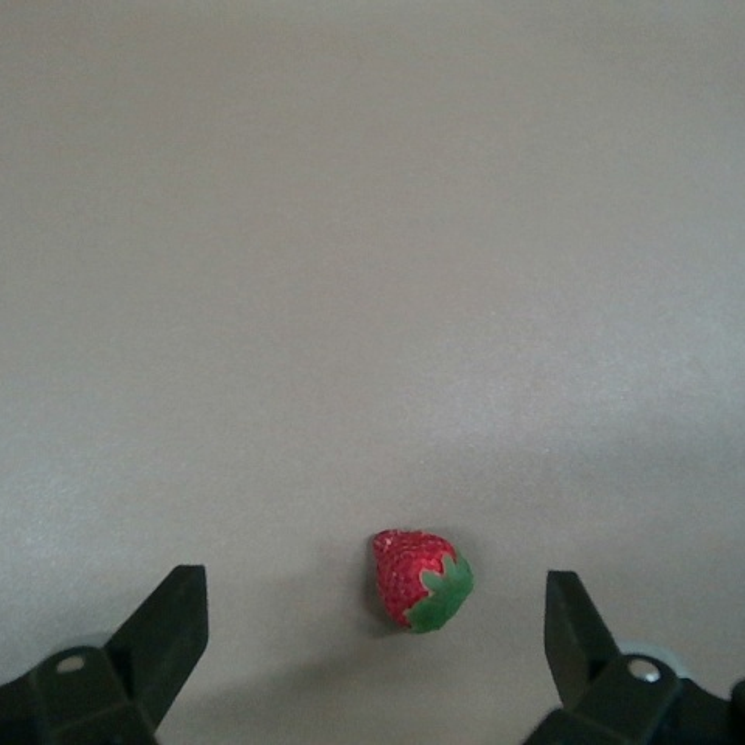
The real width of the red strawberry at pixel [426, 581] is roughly 3.1 centimetres.
